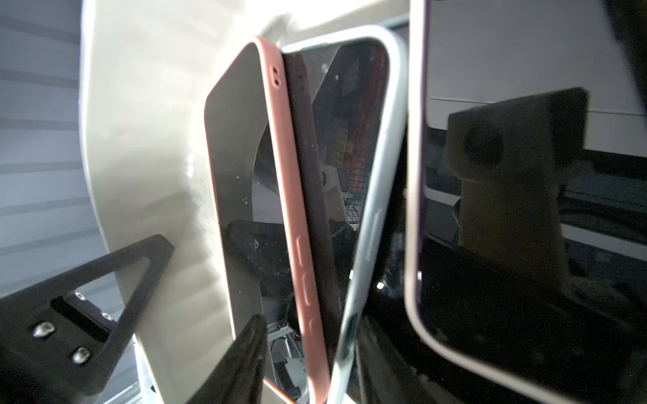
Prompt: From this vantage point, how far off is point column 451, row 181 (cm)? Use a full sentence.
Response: From the viewpoint of this photo, point column 451, row 181 is 7.2 cm away.

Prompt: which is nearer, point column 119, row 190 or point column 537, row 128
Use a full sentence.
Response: Of the two, point column 119, row 190 and point column 537, row 128, the one nearest the camera is point column 537, row 128.

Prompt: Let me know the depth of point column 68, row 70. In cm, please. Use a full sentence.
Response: The range from the camera to point column 68, row 70 is 30.9 cm.

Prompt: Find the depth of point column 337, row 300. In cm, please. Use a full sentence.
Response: Point column 337, row 300 sits 8.1 cm from the camera.

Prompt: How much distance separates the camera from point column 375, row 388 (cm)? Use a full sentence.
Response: The distance from the camera to point column 375, row 388 comes out to 7.3 cm.

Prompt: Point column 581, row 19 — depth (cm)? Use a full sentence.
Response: Along the camera's viewing axis, point column 581, row 19 is 5.3 cm out.

